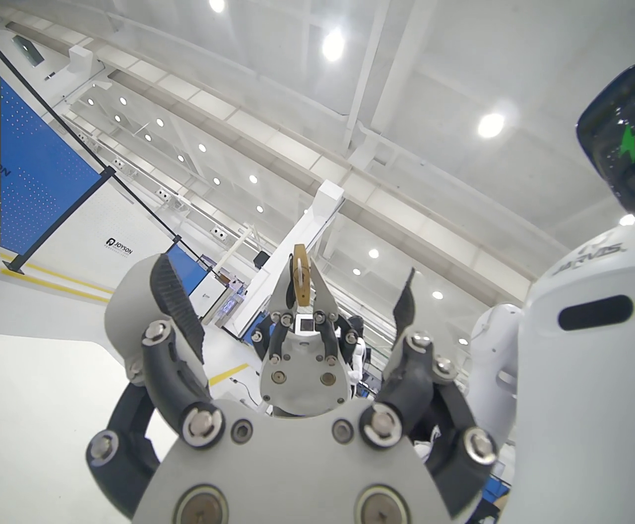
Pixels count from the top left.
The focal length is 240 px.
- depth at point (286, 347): 170 mm
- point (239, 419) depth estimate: 65 mm
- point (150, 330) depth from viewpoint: 87 mm
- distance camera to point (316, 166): 5502 mm
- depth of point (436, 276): 5151 mm
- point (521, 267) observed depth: 4658 mm
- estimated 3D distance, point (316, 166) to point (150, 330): 5900 mm
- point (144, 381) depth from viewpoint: 80 mm
